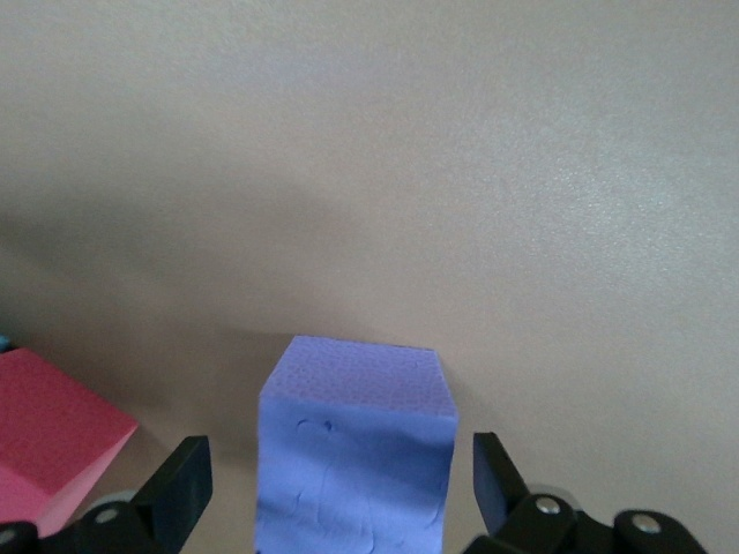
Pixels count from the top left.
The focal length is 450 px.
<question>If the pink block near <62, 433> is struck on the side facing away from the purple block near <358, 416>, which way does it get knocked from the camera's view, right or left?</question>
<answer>right</answer>
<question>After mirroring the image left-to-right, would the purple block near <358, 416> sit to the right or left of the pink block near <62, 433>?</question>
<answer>left</answer>
